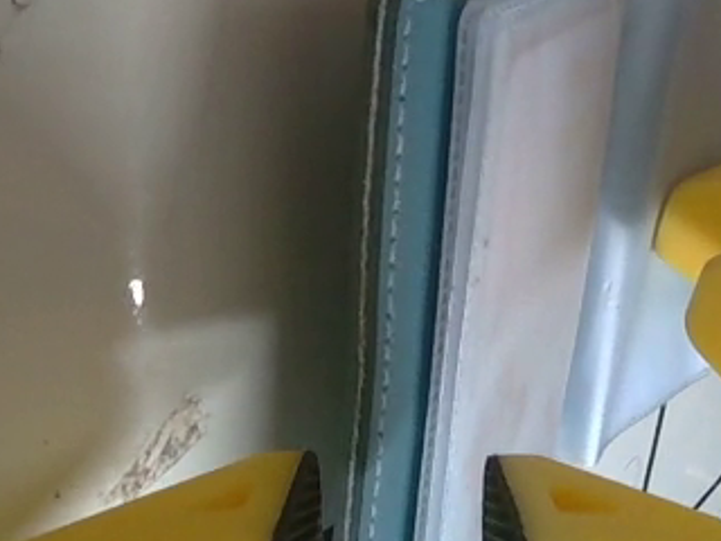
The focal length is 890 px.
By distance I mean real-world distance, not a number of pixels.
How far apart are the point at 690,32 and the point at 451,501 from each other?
0.294 feet

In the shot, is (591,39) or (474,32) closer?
(474,32)

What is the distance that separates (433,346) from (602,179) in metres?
0.06

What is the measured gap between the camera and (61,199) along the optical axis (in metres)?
0.08

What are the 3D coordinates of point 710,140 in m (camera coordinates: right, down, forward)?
(0.069, -0.025, 0.171)

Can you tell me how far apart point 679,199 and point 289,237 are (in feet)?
0.30

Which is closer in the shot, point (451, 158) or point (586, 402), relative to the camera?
point (451, 158)

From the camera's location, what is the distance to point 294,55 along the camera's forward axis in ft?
0.32

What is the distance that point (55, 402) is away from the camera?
9.1 cm

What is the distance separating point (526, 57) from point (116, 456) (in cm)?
6.3

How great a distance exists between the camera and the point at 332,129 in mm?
107

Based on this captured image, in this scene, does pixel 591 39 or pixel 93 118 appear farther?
pixel 591 39

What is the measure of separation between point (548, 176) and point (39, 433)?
7.0 centimetres

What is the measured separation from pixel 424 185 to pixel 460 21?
0.057ft

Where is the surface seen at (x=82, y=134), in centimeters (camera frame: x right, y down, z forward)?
(-2.6, -1.3, 8.2)

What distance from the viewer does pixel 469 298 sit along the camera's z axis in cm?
10.6

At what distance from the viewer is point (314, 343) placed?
4.69 inches

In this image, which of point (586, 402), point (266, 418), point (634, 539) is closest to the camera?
point (634, 539)

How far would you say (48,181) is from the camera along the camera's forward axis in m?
0.08

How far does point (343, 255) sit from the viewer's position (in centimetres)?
11.7

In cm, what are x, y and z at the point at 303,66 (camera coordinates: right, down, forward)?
(-0.6, -2.3, 9.9)

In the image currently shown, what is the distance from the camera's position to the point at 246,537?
0.07 meters

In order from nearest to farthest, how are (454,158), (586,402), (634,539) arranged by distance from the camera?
1. (634,539)
2. (454,158)
3. (586,402)
